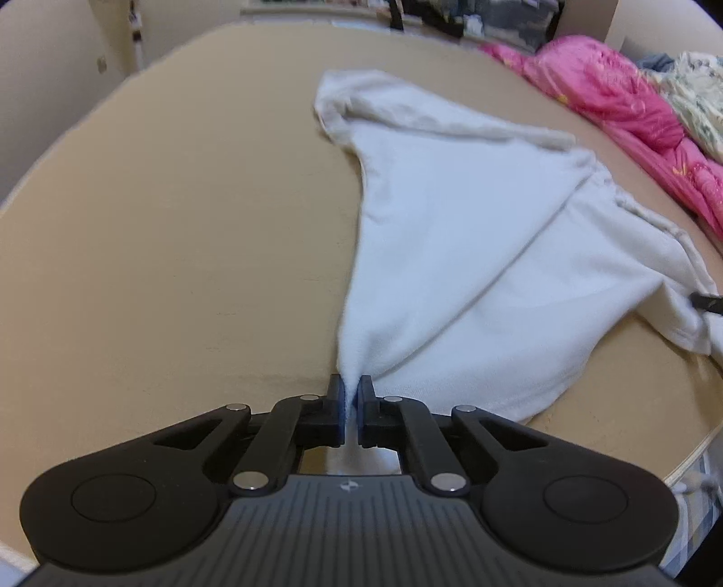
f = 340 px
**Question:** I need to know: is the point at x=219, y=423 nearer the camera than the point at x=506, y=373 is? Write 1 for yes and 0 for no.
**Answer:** 1

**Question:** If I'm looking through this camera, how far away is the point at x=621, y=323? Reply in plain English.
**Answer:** Roughly 23.0 centimeters.

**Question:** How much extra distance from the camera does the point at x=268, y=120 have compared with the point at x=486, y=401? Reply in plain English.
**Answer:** Around 18.9 centimeters, I think.

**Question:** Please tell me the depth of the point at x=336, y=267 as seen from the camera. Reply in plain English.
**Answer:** Around 22.2 centimeters.

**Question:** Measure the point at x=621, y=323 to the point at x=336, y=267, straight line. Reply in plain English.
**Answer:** Straight line: 25.2 centimeters.

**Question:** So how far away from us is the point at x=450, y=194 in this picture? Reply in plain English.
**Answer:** Its depth is about 27.3 centimeters.

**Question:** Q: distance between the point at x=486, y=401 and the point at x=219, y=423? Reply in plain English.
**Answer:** Around 13.5 centimeters, point to point.

